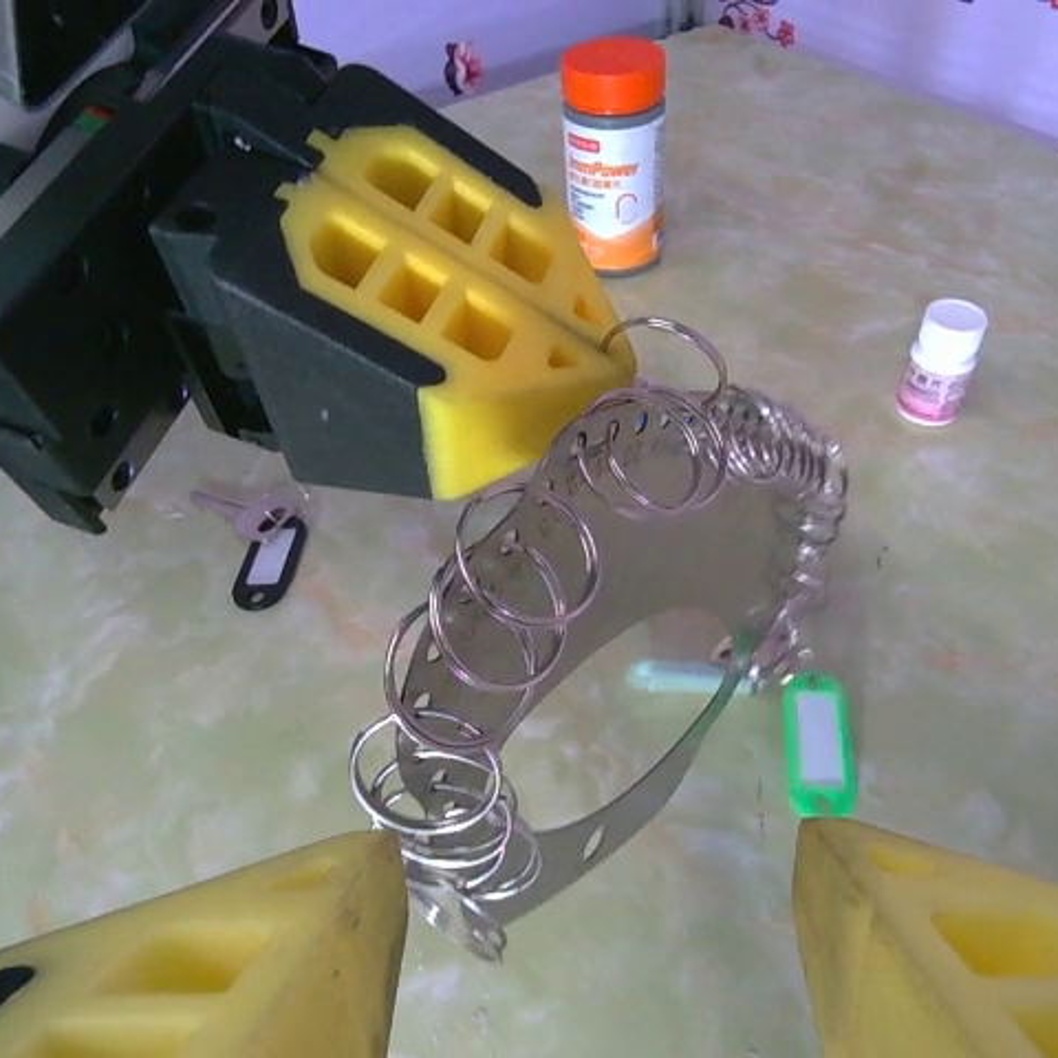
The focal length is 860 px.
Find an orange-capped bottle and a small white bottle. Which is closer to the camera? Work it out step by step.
Orange-capped bottle: pixel (611, 155), depth ≈ 42.7 cm
Small white bottle: pixel (944, 358), depth ≈ 36.3 cm
Depths: 36.3 < 42.7
Closer: small white bottle
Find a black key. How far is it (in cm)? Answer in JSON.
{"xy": [265, 560], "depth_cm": 34.7}
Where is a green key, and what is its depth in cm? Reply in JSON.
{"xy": [818, 739], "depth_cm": 26.9}
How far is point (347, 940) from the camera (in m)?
0.07
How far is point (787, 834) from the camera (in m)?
0.27
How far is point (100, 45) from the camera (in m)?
0.13
